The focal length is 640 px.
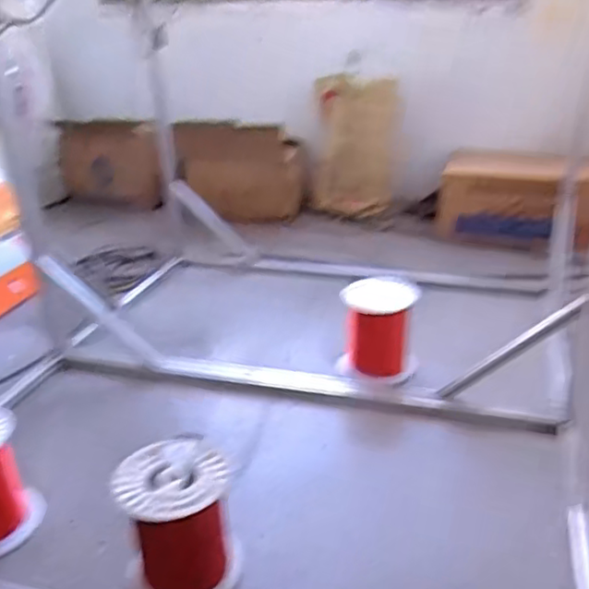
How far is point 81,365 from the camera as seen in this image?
1811 millimetres

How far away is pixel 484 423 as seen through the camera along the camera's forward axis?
5.197 feet

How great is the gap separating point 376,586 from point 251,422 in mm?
525

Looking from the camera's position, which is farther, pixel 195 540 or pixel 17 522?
pixel 17 522

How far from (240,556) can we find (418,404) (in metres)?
0.662

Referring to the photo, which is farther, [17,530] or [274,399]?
[274,399]

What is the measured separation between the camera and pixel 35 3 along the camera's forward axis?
1.614m

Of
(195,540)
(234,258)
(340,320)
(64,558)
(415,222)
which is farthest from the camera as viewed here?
(415,222)

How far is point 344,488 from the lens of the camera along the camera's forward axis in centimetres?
138.9

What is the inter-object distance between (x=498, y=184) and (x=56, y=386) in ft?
6.180

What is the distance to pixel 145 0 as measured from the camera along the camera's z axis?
8.446 feet

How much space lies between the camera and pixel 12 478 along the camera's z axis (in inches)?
49.75

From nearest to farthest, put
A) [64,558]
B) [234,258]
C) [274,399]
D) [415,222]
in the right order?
[64,558] < [274,399] < [234,258] < [415,222]

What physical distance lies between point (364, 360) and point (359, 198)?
1.351 meters

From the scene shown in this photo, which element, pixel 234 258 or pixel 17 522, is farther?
pixel 234 258

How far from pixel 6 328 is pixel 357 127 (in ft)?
5.287

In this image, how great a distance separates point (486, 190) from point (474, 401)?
4.282 feet

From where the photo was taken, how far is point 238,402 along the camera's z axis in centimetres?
165.9

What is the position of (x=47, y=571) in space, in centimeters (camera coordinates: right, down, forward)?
(-50.0, 56.1, 124.1)

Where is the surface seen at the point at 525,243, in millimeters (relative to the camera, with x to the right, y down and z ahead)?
(935, -200, 2624)

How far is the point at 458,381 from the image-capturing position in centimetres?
161.0

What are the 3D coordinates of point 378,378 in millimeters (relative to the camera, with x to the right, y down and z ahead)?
(230, 229, 1718)

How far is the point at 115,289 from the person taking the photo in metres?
2.290
